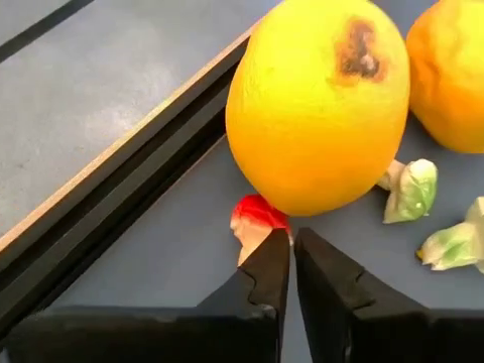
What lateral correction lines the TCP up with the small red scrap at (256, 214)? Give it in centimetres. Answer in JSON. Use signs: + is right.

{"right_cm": -1.3}

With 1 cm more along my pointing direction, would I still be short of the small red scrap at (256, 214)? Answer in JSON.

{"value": true}

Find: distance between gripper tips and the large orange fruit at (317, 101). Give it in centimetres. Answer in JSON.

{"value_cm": 4.6}

